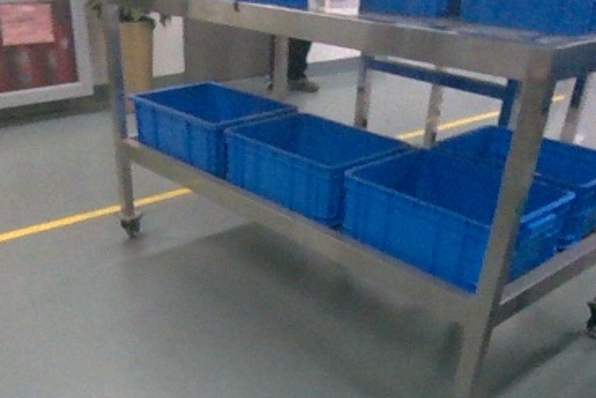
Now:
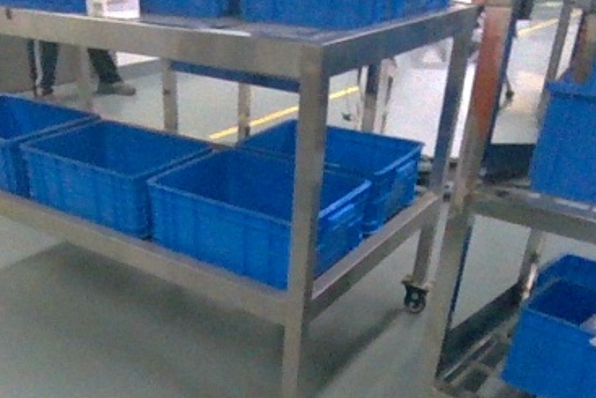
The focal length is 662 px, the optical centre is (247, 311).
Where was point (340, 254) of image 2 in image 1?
[531, 264]
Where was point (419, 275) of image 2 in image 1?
out of view
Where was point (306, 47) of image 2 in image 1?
[535, 50]
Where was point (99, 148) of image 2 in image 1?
[294, 139]
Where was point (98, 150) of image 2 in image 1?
[292, 140]
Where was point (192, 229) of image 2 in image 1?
[382, 223]
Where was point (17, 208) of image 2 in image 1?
[212, 187]
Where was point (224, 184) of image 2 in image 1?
[415, 183]
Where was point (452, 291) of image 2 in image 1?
out of view
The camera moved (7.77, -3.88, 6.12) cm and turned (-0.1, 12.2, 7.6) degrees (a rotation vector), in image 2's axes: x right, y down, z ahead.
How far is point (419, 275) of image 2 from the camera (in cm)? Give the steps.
Match in image 1: out of view, so can't triangulate
Depth ≈ 200.9 cm
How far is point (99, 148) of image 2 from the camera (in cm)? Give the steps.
Match in image 1: (294, 139)
Lens distortion: small
Without the rotation = (294, 139) rotated by (0.1, -12.2, -7.6) degrees = (129, 140)
Parallax in x = 129 - 99 = 30 px
Pixels from centre = 129 - 247 = -118 px
Depth = (focal length * move right - pixels from centre * move ahead) / parallax = (662 * 7.77 - (-118) * 6.12) / 30 = (5143.74 - (-722.16)) / 30 = 5865.9 / 30 = 195.5 cm
